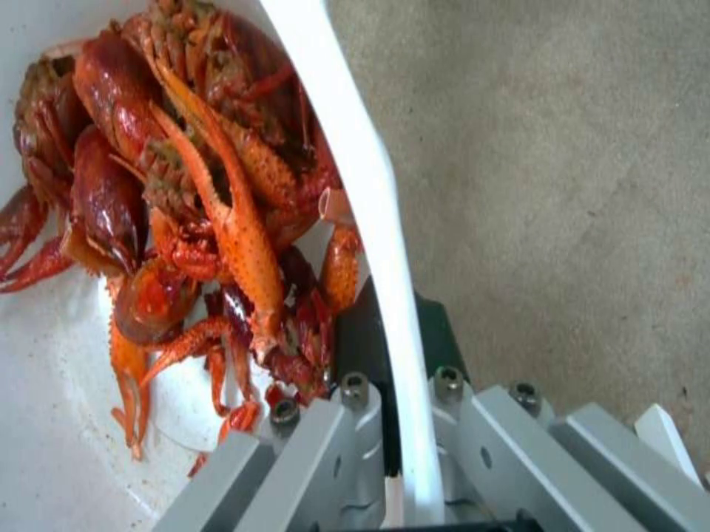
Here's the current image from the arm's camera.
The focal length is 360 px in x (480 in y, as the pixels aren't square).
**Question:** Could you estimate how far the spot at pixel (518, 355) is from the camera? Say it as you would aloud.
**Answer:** Seventy-two centimetres.

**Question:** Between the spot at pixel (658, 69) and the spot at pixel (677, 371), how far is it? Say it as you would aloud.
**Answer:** Thirty-nine centimetres.

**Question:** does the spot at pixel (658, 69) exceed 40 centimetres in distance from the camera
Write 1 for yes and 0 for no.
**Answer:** 1

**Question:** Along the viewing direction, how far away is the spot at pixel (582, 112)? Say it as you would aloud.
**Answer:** Sixty centimetres.

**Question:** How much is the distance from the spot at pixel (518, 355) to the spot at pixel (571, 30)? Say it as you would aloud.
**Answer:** Forty-four centimetres.

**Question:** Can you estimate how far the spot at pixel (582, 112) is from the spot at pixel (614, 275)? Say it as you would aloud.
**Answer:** Twenty-two centimetres.

